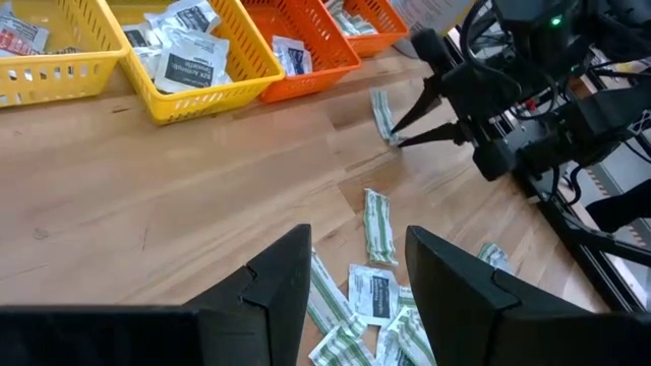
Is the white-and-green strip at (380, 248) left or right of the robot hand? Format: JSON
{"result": "right"}

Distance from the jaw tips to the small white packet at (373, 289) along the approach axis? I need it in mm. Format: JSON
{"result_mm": 162}

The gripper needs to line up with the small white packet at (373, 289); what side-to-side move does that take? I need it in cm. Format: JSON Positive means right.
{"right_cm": 3.3}

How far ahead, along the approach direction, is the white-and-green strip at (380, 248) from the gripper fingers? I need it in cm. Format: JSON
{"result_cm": 20.0}

